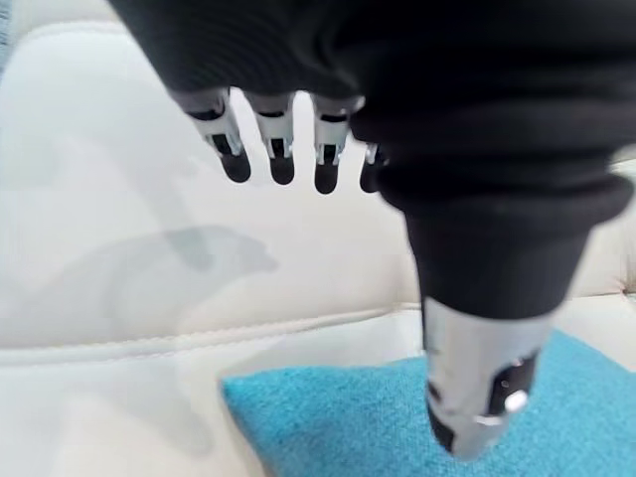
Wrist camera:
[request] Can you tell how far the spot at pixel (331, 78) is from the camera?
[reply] 6.7 cm
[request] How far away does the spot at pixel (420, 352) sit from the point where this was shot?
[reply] 22.0 cm
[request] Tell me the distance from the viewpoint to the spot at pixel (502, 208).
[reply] 4.4 cm
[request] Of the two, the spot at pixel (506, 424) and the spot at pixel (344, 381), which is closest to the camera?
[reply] the spot at pixel (506, 424)
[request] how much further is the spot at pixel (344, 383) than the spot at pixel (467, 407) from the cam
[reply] 10.6 cm
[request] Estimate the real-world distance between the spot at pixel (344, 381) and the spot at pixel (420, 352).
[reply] 7.6 cm
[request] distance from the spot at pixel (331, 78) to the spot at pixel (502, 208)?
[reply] 4.6 cm
